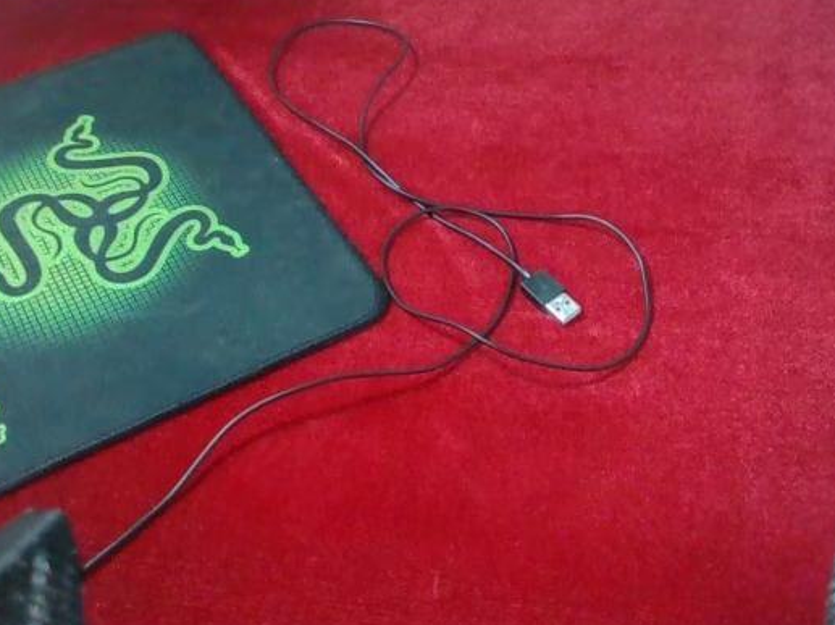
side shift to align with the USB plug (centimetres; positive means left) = -5.7
